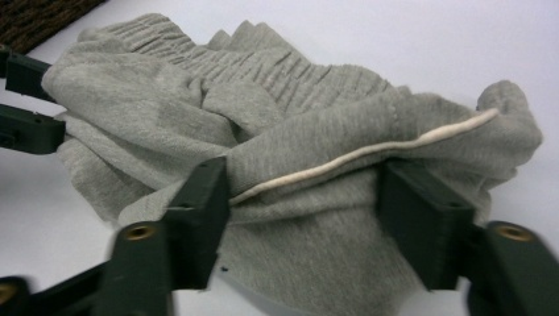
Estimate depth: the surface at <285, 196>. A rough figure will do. 4 inches
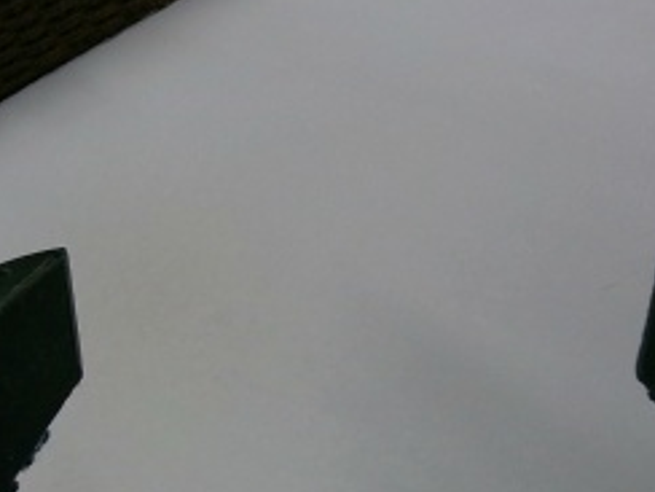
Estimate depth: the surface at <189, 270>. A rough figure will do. 11 inches
